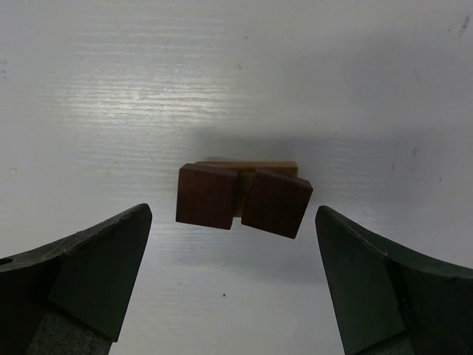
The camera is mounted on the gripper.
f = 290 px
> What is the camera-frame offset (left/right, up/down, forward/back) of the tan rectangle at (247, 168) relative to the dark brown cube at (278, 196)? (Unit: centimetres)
left 1.6 cm, up 1.5 cm, forward 1.4 cm
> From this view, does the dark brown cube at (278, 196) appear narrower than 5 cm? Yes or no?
yes
